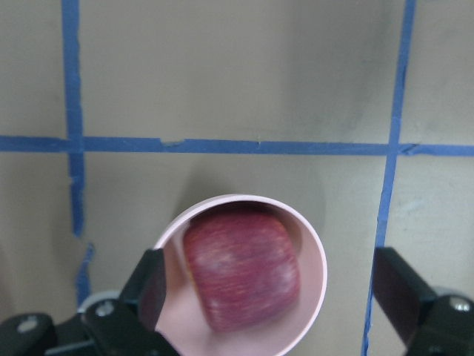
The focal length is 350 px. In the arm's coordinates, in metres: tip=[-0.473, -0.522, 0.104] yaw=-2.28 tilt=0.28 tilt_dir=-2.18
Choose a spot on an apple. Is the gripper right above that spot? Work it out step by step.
Apple: at (239, 252)
Going straight down, the gripper lands at: (239, 225)
Offset right in the picture ≈ -0.002 m
Offset up in the picture ≈ -0.013 m
Picture right, in the arm's axes = (cos(yaw), sin(yaw)) = (cos(-2.28), sin(-2.28)) = (-0.651, -0.759)
Picture up, in the arm's axes = (-sin(yaw), cos(yaw)) = (0.759, -0.651)
Move = offset right × picture right + offset up × picture up = -0.002 × (-0.651, -0.759) + (-0.013) × (0.759, -0.651) = (-0.009, 0.010) m
Goal = tip + move = (-0.473, -0.522) + (-0.009, 0.010) = (-0.482, -0.512) m
Distance to move = √((-0.009)² + 0.010²) = 0.013 m
Lined up (within 0.02 m)? 0.013 < 0.02, so yes
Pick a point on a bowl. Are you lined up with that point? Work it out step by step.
Bowl: at (183, 325)
Going straight down, the gripper lands at: (239, 225)
Offset right in the picture ≈ -0.034 m
Offset up in the picture ≈ -0.088 m
Picture right, in the arm's axes = (cos(yaw), sin(yaw)) = (cos(-2.28), sin(-2.28)) = (-0.651, -0.759)
Picture up, in the arm's axes = (-sin(yaw), cos(yaw)) = (0.759, -0.651)
Move = offset right × picture right + offset up × picture up = -0.034 × (-0.651, -0.759) + (-0.088) × (0.759, -0.651) = (-0.045, 0.083) m
Goal = tip + move = (-0.473, -0.522) + (-0.045, 0.083) = (-0.518, -0.439) m
Distance to move = √((-0.045)² + 0.083²) = 0.094 m
Lined up (within 0.02 m)? 0.094 ≥ 0.02, so no
